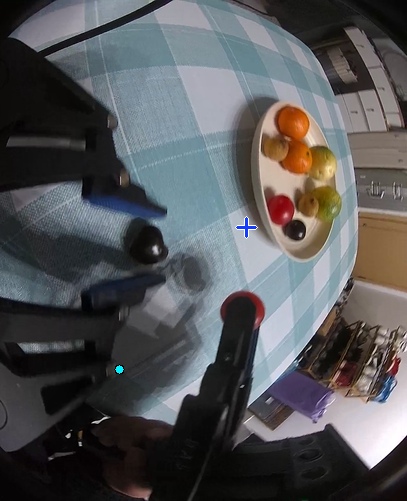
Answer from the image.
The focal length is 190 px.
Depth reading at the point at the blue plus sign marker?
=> 184 mm
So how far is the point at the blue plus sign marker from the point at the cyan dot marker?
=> 177 mm
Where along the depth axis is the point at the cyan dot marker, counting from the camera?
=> 128 mm
